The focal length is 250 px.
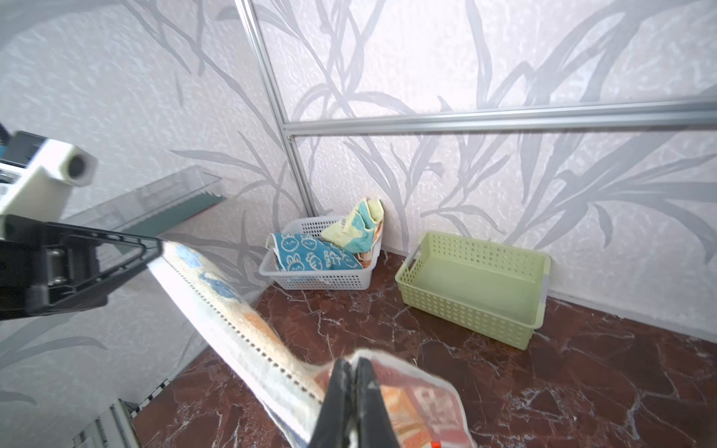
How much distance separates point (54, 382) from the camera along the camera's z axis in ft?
1.753

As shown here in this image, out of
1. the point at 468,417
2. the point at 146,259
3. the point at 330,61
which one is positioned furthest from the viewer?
the point at 330,61

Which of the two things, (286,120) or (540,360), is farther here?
(286,120)

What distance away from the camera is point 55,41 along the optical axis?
46.4 cm

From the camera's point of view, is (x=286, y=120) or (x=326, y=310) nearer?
(x=326, y=310)

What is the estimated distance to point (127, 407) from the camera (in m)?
0.614

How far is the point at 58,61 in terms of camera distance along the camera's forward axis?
47.0 cm

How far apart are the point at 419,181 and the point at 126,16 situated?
2.418 ft

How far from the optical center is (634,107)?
376 mm

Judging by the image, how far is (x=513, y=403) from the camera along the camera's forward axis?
445 mm

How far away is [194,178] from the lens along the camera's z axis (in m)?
0.671

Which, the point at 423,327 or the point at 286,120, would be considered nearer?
the point at 423,327

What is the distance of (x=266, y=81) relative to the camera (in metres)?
0.779

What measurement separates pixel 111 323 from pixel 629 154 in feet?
3.580

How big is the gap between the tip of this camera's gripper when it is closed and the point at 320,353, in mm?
565

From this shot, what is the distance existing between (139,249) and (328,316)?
51.9 cm

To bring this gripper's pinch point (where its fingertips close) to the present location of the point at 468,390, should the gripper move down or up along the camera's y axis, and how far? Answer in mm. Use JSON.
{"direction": "down", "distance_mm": 241}

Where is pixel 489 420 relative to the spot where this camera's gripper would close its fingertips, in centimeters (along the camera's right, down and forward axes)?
(24.3, 26.4, 34.1)

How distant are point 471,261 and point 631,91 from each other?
0.433 metres

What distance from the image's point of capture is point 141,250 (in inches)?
9.72

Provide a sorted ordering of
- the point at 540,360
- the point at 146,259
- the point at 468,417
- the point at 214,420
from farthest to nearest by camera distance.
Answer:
1. the point at 214,420
2. the point at 540,360
3. the point at 468,417
4. the point at 146,259

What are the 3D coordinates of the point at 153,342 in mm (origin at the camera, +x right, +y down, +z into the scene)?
(-517, 290, 667)

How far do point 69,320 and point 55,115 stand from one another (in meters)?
0.390

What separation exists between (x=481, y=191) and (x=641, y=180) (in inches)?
9.88

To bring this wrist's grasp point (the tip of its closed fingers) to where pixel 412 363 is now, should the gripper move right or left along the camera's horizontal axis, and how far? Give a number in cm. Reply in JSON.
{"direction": "right", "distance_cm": 13.6}

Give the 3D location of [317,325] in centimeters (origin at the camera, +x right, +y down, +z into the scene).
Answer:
(-8.4, 24.7, 66.6)

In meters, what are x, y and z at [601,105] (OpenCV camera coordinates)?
(0.398, -0.178, 0.399)
